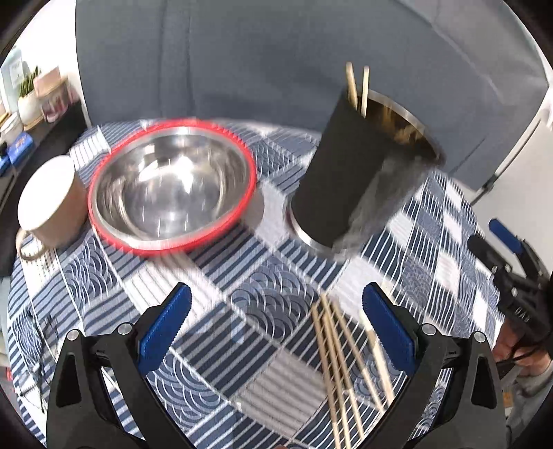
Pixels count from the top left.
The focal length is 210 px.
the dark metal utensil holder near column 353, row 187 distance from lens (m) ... 0.156
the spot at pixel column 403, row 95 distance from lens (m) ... 0.284
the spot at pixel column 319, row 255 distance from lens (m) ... 0.241
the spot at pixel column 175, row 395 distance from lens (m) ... 0.128
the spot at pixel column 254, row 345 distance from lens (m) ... 0.174
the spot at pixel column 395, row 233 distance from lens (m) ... 0.295
